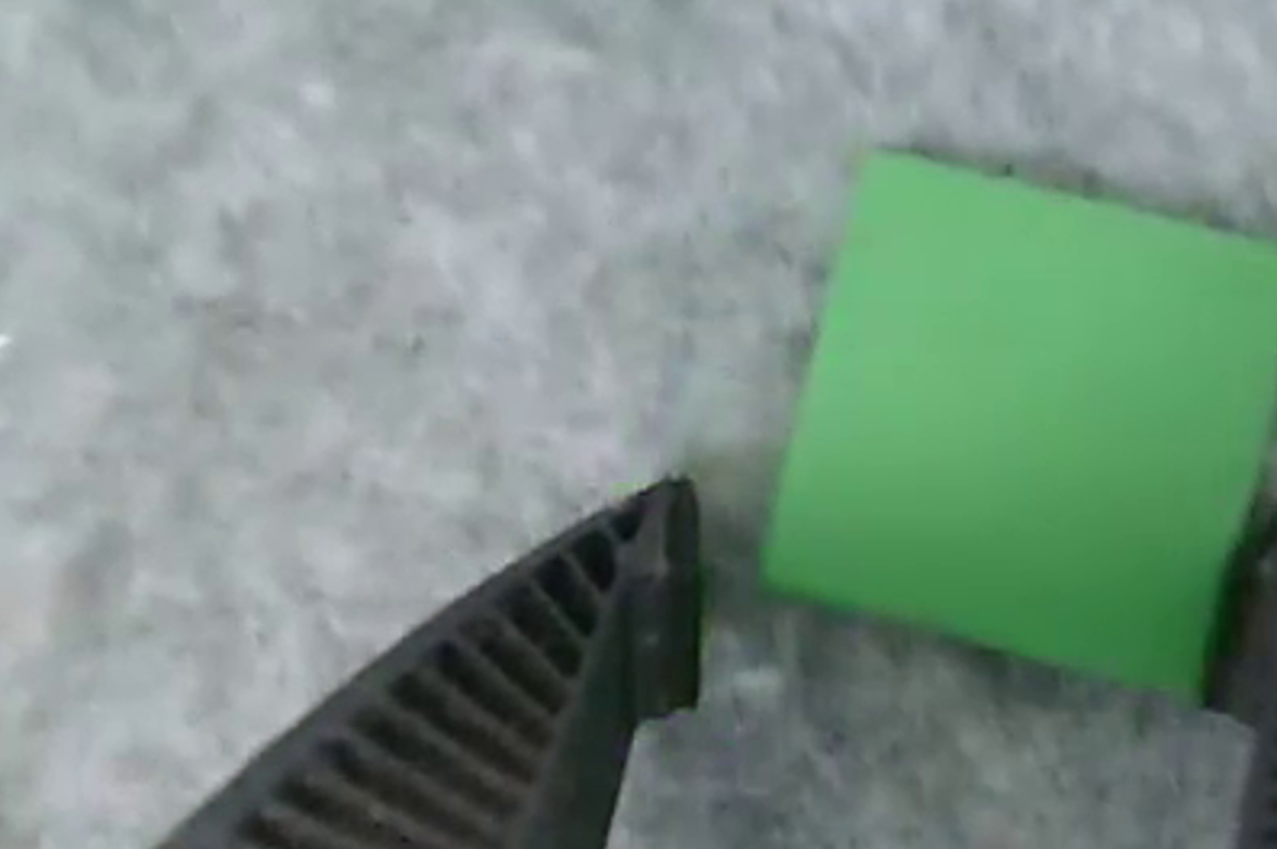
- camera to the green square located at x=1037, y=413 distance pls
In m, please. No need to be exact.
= 0.11
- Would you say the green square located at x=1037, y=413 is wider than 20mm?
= yes
